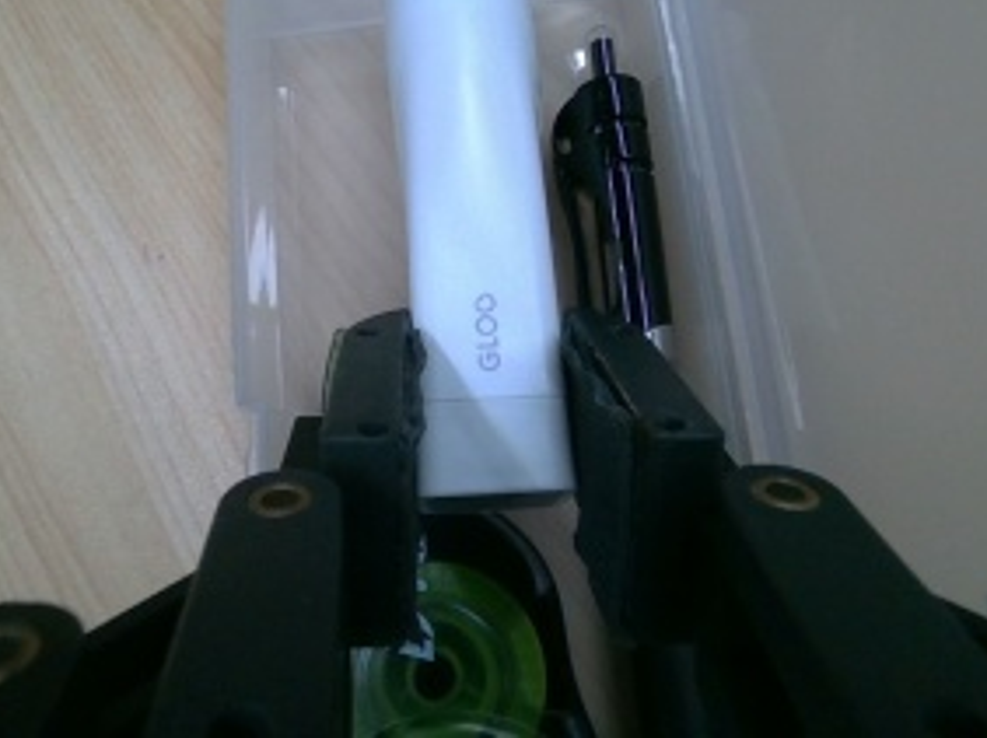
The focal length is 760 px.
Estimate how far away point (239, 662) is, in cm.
5.1
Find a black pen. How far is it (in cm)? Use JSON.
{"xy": [617, 197], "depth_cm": 12.5}
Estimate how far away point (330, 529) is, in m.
0.07
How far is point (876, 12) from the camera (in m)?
0.14
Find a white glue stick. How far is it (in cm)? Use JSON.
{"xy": [481, 162], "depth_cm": 9.8}
